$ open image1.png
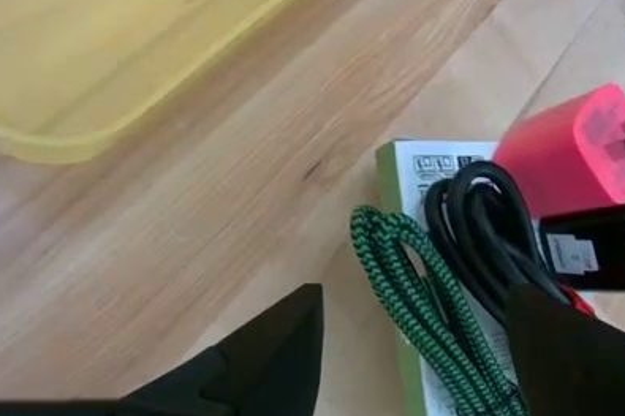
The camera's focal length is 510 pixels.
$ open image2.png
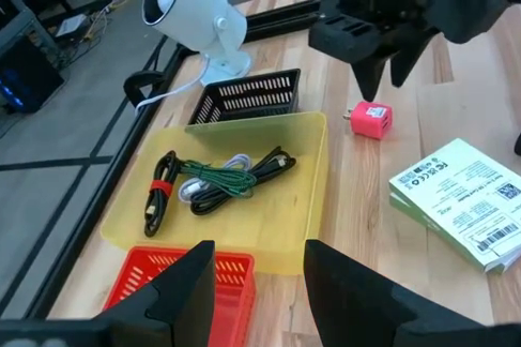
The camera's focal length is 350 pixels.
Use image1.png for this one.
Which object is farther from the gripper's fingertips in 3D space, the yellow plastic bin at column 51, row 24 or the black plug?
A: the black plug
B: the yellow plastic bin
B: the yellow plastic bin

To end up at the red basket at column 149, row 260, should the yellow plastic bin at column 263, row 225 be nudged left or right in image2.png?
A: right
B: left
B: left

